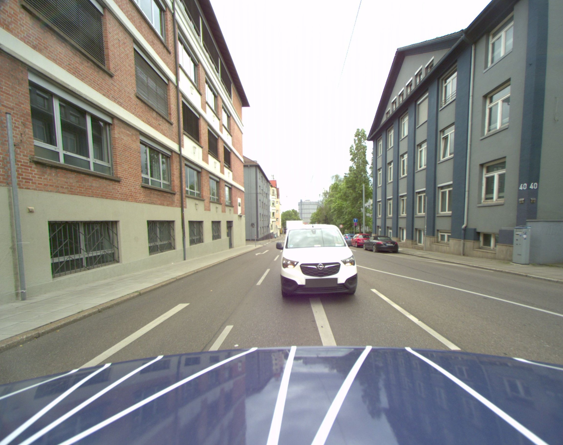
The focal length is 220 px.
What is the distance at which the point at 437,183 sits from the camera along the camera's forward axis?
15753 mm

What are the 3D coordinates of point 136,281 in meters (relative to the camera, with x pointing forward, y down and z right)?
(8.16, 2.13, -5.14)

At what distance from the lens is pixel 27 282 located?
570cm

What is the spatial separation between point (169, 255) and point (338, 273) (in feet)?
32.8

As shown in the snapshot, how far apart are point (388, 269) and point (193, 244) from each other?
38.6ft

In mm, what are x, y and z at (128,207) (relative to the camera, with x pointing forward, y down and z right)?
(9090, -542, -5930)

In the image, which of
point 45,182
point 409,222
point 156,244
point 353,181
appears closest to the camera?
point 45,182

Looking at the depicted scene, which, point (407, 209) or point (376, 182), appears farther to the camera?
point (376, 182)

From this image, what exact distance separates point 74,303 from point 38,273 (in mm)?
1269

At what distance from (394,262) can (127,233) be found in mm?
12470

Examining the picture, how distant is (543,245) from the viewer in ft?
28.4

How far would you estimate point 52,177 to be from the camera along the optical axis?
21.2ft

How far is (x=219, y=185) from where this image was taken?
20201mm

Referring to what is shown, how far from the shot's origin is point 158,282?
7.95m

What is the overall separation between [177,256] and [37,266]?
6556mm

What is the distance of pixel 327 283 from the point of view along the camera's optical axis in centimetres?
443

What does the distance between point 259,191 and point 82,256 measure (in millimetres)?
35861

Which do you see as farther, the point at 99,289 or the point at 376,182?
the point at 376,182

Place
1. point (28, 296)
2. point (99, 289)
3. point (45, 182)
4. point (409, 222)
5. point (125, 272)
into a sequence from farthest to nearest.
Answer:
point (409, 222) → point (125, 272) → point (99, 289) → point (45, 182) → point (28, 296)

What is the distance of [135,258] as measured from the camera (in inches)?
366

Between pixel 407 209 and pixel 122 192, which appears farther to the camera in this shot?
pixel 407 209

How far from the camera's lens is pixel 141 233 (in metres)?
9.72

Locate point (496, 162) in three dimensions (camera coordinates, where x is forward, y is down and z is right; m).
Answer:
(11.29, -3.17, 11.38)
